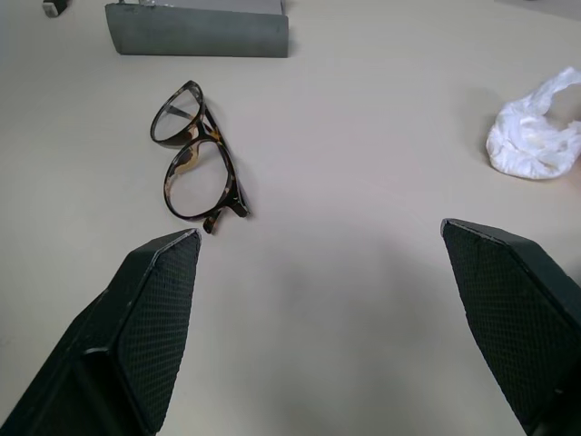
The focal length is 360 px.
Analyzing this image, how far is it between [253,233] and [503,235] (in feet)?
0.433

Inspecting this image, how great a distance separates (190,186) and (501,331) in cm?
18.1

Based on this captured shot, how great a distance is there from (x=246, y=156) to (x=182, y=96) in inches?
3.37

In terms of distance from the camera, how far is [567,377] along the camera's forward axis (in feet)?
0.186

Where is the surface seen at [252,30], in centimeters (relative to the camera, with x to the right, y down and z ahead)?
(-2.8, -15.7, 29.8)

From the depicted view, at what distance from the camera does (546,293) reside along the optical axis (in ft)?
0.200

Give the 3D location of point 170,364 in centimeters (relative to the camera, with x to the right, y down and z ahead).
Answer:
(-2.5, 3.1, 7.5)

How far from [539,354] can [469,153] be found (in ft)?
0.688

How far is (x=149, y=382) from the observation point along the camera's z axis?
0.066m

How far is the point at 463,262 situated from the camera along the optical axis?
9.0 cm

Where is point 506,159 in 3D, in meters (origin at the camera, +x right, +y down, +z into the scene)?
(0.143, -0.037, 0.229)

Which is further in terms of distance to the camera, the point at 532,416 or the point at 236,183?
the point at 236,183

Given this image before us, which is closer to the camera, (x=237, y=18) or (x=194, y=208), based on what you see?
(x=194, y=208)

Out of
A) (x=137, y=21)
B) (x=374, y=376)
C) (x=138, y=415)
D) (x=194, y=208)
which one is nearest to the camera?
(x=138, y=415)

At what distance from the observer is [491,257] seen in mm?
77

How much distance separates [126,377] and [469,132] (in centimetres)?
27.1

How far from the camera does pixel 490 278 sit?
3.03 inches

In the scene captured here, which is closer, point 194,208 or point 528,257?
point 528,257

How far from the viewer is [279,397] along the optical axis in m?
0.110

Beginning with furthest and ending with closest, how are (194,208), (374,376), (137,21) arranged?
1. (137,21)
2. (194,208)
3. (374,376)

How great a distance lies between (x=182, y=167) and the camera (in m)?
0.223

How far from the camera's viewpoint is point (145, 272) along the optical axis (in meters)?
0.068
